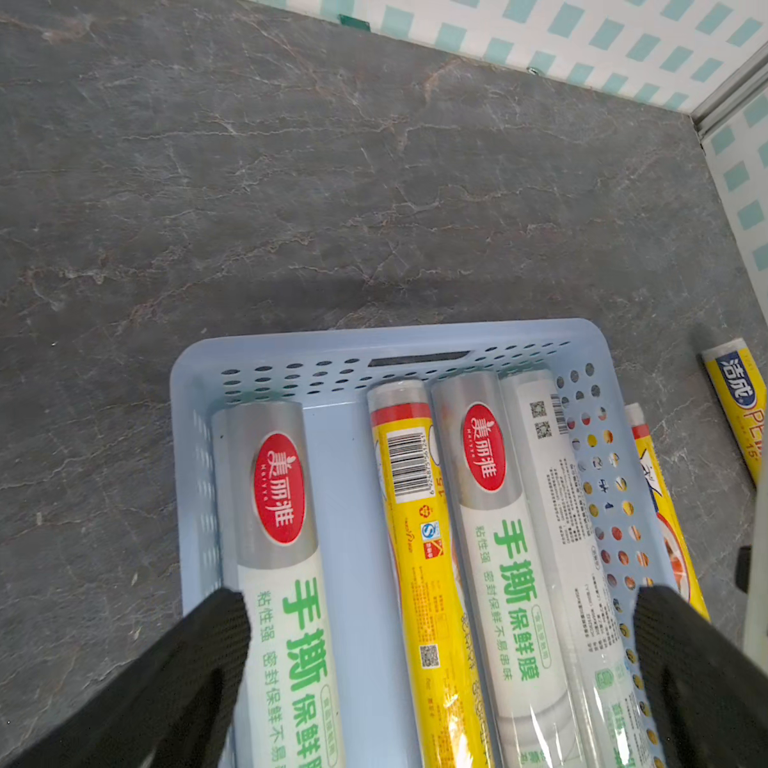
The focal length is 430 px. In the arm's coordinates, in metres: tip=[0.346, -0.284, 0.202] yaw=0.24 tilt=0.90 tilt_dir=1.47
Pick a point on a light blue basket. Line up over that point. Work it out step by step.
Light blue basket: pixel (320, 369)
Where the gripper would land: (320, 577)
Gap right in the picture ≈ -0.013 m
Gap up in the picture ≈ 0.096 m
Picture right, in the arm's axes = (cos(yaw), sin(yaw)) = (cos(0.24), sin(0.24)) = (0.971, 0.238)
Picture up, in the arm's axes = (-sin(yaw), cos(yaw)) = (-0.238, 0.971)
Move = gap right × picture right + gap up × picture up = -0.013 × (0.971, 0.238) + 0.096 × (-0.238, 0.971) = (-0.035, 0.090) m
New position = tip + move = (0.346, -0.284) + (-0.035, 0.090) = (0.311, -0.194) m
Distance to move = √((-0.035)² + 0.090²) = 0.097 m
Already lined up (within 0.02 m)? 0.097 ≥ 0.02, so no
